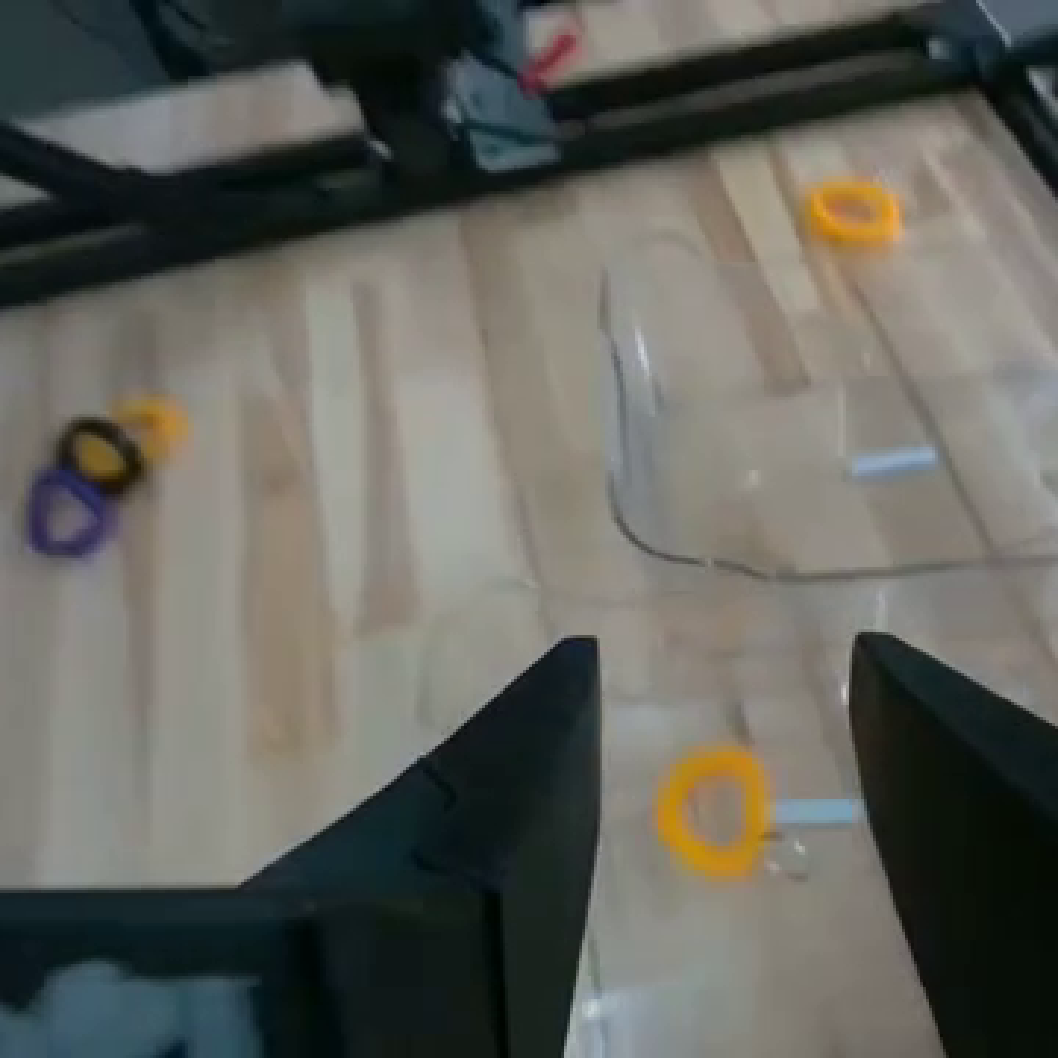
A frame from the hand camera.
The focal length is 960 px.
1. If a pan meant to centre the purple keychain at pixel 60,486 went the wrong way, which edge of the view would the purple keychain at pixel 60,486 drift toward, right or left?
left
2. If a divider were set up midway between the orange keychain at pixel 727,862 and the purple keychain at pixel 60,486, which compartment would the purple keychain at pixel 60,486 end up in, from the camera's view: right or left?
left
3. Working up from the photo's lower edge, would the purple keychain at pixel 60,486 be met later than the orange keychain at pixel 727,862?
yes
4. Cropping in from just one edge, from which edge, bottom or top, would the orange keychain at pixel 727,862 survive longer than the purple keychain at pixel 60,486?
top
